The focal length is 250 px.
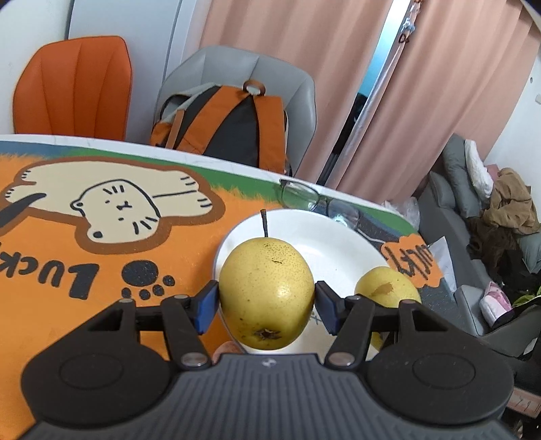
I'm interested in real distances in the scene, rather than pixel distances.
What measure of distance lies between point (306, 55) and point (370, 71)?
0.440 meters

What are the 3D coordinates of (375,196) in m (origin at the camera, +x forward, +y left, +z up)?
(1.832, -0.839, 0.230)

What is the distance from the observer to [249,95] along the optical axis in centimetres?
61.9

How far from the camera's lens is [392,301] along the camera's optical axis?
0.165 meters

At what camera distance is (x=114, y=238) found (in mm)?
234

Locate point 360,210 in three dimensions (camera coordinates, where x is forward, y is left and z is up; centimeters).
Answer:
(43.2, -16.6, 2.8)

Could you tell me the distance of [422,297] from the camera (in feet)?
1.032

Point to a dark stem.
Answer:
[265,223]

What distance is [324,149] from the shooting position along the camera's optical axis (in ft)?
5.050

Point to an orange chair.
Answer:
(74, 88)

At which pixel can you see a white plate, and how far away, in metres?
[338,244], 0.294 metres

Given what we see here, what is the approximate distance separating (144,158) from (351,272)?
0.339 meters

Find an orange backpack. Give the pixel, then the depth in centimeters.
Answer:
(230, 125), 58.5 centimeters

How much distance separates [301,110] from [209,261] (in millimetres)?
552

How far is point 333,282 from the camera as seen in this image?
10.84 inches

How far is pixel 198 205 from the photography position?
31.2 centimetres

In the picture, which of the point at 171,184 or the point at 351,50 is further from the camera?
the point at 351,50

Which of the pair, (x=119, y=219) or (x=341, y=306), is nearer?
(x=341, y=306)

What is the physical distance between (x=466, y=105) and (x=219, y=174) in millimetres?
1999

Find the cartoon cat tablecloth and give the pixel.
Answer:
[112,244]

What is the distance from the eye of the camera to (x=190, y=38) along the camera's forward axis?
75.9cm

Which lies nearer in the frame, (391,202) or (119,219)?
(119,219)
